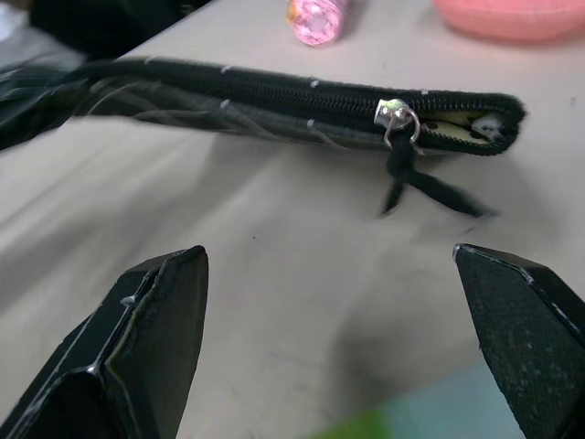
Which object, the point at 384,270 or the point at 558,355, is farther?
the point at 384,270

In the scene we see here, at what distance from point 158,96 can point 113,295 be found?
123 mm

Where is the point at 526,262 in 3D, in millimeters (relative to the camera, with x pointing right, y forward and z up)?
(51, 76, -9)

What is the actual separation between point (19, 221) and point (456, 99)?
338 millimetres

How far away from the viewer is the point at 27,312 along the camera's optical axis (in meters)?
0.220

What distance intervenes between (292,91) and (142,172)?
201 millimetres

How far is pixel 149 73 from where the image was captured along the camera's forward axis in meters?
0.155

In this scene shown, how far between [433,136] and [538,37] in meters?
0.210

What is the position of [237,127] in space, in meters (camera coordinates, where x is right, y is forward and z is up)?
(-0.021, 0.151, 0.039)

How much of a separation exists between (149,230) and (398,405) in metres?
0.178

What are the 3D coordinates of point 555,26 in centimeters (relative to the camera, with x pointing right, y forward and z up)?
(17.8, 23.5, 12.9)

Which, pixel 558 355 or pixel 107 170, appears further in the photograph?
pixel 107 170

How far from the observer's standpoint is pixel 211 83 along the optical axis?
0.138 m

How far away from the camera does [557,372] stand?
0.061m

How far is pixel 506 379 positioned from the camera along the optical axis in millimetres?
76

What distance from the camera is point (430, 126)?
123 mm

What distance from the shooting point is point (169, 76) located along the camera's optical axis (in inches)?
5.73

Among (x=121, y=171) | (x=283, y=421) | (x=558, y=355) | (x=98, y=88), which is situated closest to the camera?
(x=558, y=355)

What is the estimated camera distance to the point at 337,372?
0.470 feet

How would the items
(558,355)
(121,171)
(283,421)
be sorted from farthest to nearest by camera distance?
(121,171) → (283,421) → (558,355)

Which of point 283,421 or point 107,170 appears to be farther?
point 107,170

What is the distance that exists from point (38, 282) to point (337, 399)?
0.696ft

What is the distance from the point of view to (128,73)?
0.165m
